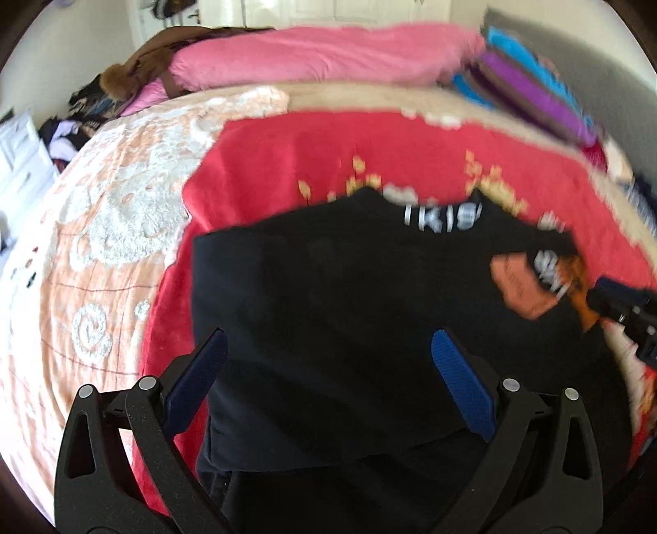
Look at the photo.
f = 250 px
The spot at pixel <112, 303> closer than 7 cm to the lens?
No.
What distance separates the spot at pixel <292, 466> from the camera? In cm, please. Number only.
8.9
What's the range from the camera to the spot at pixel <331, 223>? In cm, please. Number only.
19.7
Calculate the distance from the spot at pixel <481, 404> to the spot at pixel <193, 246>. In cm, please. Number only.
19.3
the depth at the spot at pixel <219, 202>? In cm, please. Number only.
20.9
Tell me which of the spot at pixel <193, 246> and the spot at pixel <481, 404> is more distant from the lens.
spot at pixel <193, 246>
